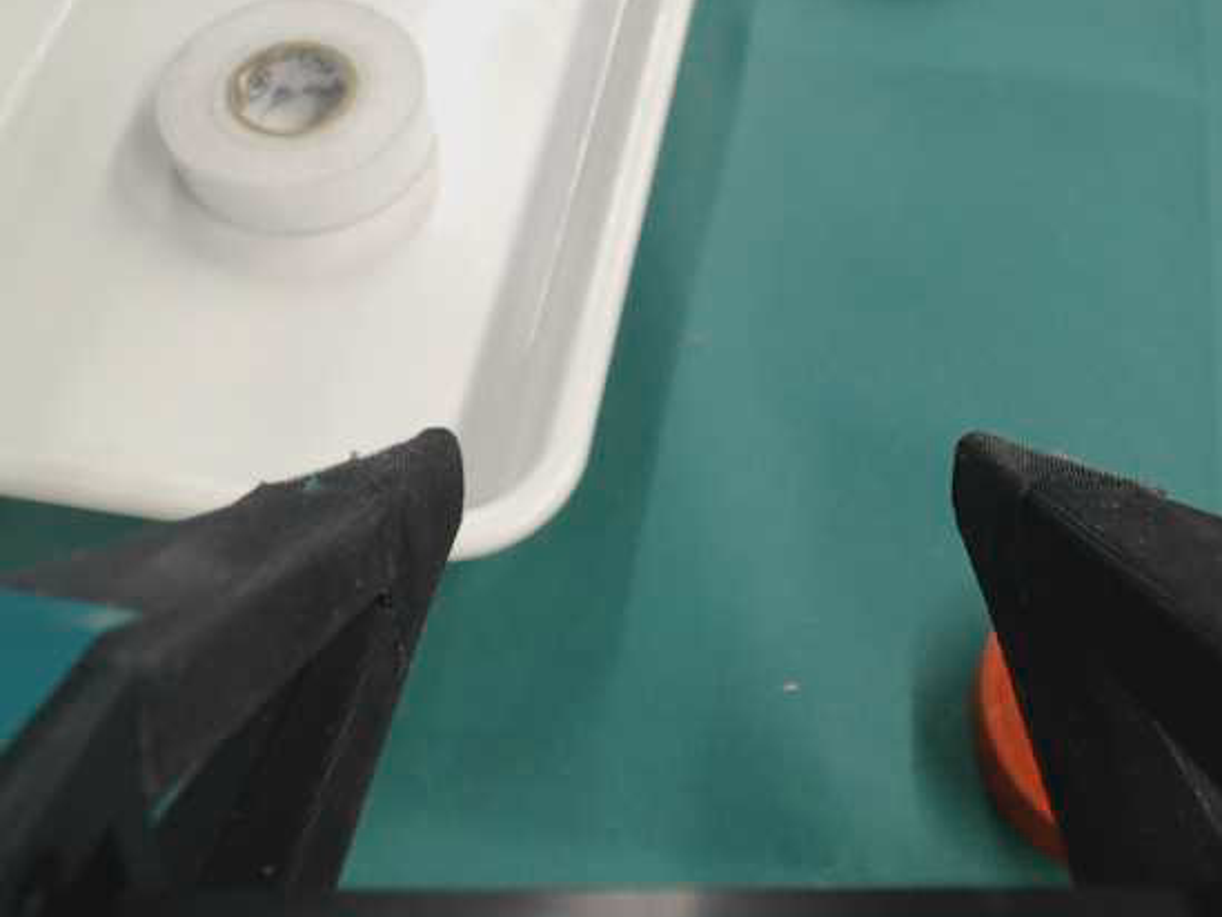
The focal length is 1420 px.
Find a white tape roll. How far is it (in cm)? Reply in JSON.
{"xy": [294, 116], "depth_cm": 40.6}
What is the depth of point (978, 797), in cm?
32.8
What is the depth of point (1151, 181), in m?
0.427
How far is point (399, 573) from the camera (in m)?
0.144
